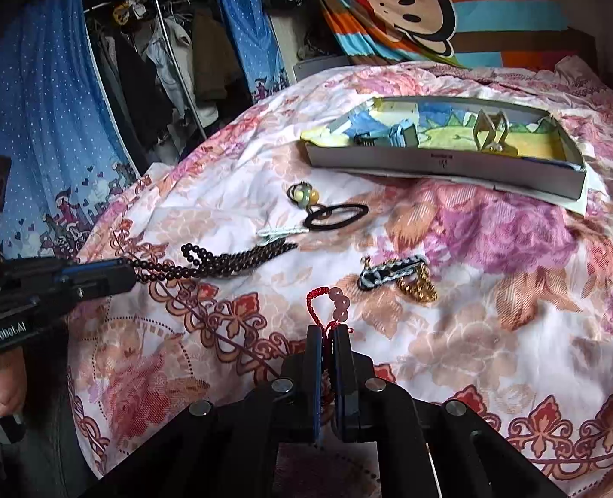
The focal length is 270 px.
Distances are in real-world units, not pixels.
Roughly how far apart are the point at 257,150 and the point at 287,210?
0.536 ft

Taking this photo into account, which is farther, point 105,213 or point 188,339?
point 105,213

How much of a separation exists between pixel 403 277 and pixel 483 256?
0.213 ft

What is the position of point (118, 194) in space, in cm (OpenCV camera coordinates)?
(-70.9, -21.7, 79.6)

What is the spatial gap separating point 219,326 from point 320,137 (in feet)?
0.956

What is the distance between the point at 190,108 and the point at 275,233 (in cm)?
112.0

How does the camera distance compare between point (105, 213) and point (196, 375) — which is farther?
point (105, 213)

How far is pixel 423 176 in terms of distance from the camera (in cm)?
25.9

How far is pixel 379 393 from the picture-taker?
70 mm

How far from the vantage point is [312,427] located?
0.203ft

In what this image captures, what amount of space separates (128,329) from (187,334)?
0.063m

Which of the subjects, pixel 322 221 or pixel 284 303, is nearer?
pixel 284 303

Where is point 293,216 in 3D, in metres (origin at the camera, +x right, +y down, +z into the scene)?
(-0.014, -0.035, 0.283)

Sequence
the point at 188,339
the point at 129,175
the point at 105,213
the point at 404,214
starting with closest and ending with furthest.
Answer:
the point at 188,339, the point at 404,214, the point at 105,213, the point at 129,175

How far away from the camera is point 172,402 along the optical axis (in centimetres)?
13.0

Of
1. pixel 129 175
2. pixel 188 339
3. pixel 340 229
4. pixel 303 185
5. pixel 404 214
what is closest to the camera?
pixel 188 339

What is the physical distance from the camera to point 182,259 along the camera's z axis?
0.225 m

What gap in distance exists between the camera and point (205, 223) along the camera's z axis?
0.266 metres

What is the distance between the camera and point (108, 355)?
6.50 inches

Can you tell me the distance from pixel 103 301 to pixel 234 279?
0.137 m

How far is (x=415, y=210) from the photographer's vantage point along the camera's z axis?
212 millimetres

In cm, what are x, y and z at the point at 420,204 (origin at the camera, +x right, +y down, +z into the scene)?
(10.0, -4.1, 21.5)

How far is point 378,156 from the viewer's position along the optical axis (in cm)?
27.9
